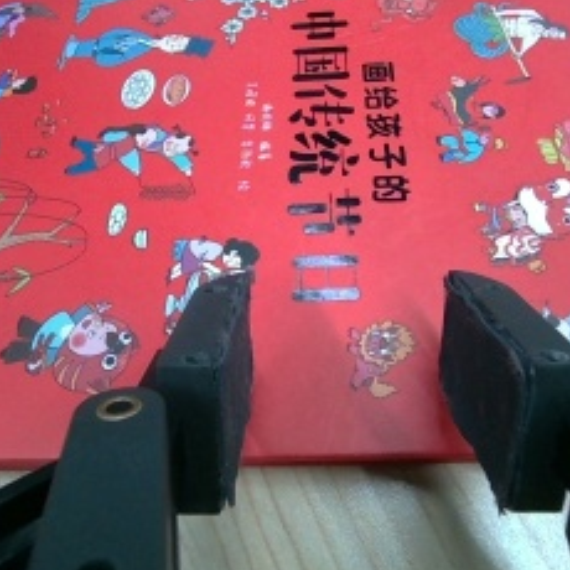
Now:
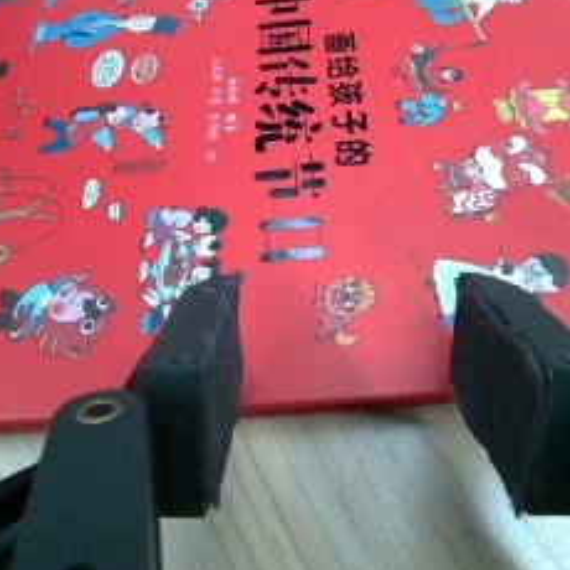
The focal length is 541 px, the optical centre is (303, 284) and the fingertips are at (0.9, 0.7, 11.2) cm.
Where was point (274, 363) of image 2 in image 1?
[305, 411]
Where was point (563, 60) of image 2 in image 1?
out of view
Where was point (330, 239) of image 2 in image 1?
[366, 280]
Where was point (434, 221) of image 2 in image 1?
[476, 266]
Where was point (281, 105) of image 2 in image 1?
[316, 135]
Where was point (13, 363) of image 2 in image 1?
[30, 397]
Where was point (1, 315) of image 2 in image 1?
[19, 345]
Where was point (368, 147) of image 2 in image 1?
[406, 183]
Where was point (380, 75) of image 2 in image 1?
[419, 108]
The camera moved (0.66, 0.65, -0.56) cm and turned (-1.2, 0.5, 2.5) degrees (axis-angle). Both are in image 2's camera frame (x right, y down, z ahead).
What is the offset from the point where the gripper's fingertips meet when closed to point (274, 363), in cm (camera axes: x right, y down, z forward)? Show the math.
In image 1: (305, 411)
Lens distortion: small
With the camera's turn undone = (305, 411) rotated by (1.2, -0.5, -2.5) degrees = (306, 399)
Shift in y = 399 - 363 = 36 px
Pixels from centre = 399 - 284 = 115 px
Depth = (focal length * move down - pixels from centre * move ahead) / shift = (541 * 0.65 - 115 * (-0.56)) / 36 = (351.65 - (-64.4)) / 36 = 416.05 / 36 = 11.6 cm
Right of the camera = (x - centre x) * depth / focal length = (274 - 303) * 11.6 / 541 = -0.6 cm
Down from the camera = (y - centre y) * depth / focal length = (363 - 284) * 11.6 / 541 = 1.7 cm
Offset = (right, down, depth) - fingertips = (-0.6, 1.7, 11.6) - (0.9, 0.7, 11.2) = (-1.5, 1.0, 0.4) cm
Would the fingertips close on that exact spot? maybe
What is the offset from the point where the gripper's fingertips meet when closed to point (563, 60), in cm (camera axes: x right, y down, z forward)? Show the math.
In image 1: out of view, so can't triangulate
Depth ~ 15.2 cm
Right of the camera = (x - centre x) * depth / focal length = (563 - 303) * 15.2 / 541 = 7.3 cm
Down from the camera = (y - centre y) * depth / focal length = (60 - 284) * 15.2 / 541 = -6.3 cm
Offset = (right, down, depth) - fingertips = (7.3, -6.3, 15.2) - (0.9, 0.7, 11.2) = (6.4, -7.0, 4.0) cm
Would the fingertips close on that exact spot? no
